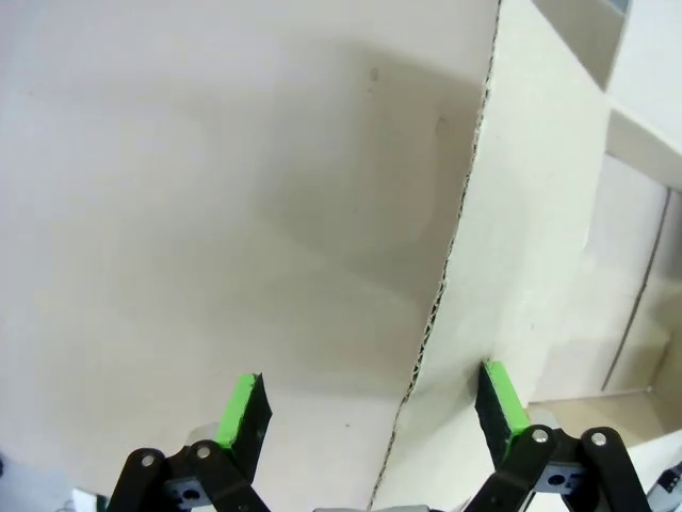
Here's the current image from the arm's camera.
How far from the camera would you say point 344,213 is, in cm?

26.0 cm

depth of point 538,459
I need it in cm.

8.0 cm

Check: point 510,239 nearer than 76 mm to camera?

no

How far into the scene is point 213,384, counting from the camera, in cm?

28.1 cm

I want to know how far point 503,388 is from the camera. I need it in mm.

117 mm

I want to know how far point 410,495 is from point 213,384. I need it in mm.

185 mm

